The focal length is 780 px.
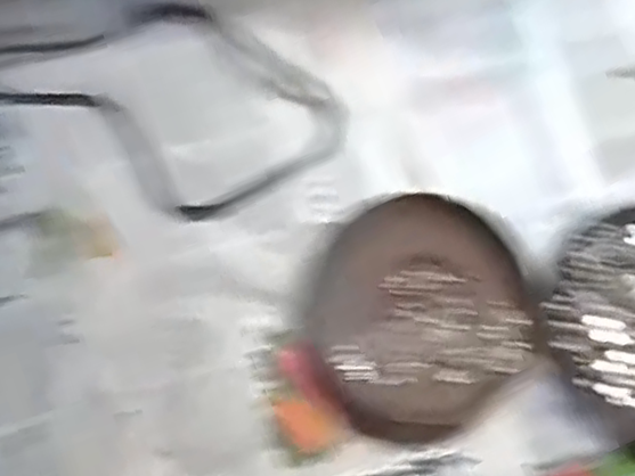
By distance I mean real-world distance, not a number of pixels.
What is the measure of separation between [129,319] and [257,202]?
0.09m

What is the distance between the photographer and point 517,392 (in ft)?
1.27

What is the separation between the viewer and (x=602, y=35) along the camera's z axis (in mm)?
464

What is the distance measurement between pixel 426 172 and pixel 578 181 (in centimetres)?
8.5

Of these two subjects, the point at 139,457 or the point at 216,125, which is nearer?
the point at 139,457

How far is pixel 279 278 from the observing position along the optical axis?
408mm

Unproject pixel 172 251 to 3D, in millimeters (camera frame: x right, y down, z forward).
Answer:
(-76, 7, 417)

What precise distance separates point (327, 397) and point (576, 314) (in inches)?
5.25

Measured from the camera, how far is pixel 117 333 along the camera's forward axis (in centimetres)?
40.3

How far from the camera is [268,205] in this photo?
42.5 cm

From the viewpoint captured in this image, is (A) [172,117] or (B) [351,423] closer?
(B) [351,423]

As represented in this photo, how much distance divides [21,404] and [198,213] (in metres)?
0.13

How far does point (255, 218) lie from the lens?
42.3 centimetres

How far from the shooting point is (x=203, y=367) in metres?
0.40

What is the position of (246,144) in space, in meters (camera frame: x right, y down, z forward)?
(-0.039, -0.053, 0.438)

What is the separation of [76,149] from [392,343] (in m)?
0.20

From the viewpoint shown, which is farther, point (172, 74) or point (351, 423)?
point (172, 74)

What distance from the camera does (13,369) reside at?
0.40m

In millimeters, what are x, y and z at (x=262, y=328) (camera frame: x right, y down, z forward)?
(-28, 46, 401)

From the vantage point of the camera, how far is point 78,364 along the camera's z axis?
1.307 feet

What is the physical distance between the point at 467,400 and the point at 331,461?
2.92 inches
